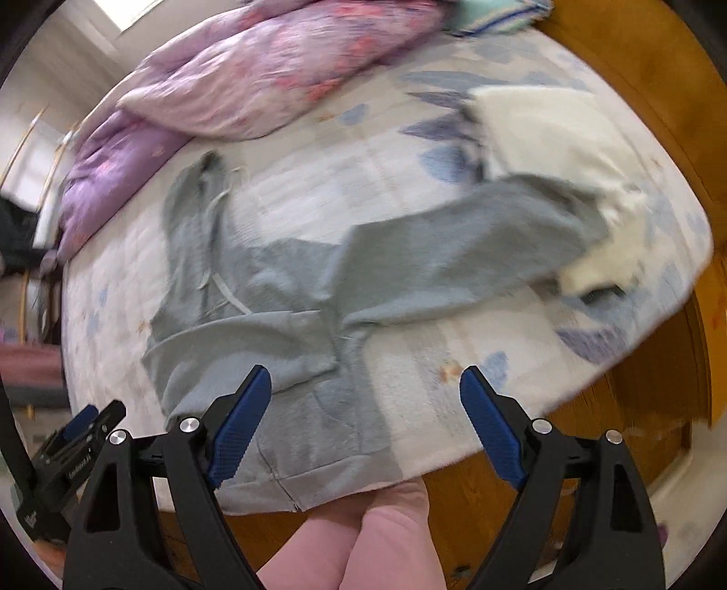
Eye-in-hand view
depth of the surface at column 396, row 157: 18.4 in
the surface at column 253, row 152 vs the surface at column 432, row 344 depth delta: 6.1 in
range to the surface at column 352, row 464: 15.1 in
camera depth of the surface at column 438, row 263: 16.1 in
range delta the surface at column 166, row 179 minus the surface at column 211, row 233: 4.0 in
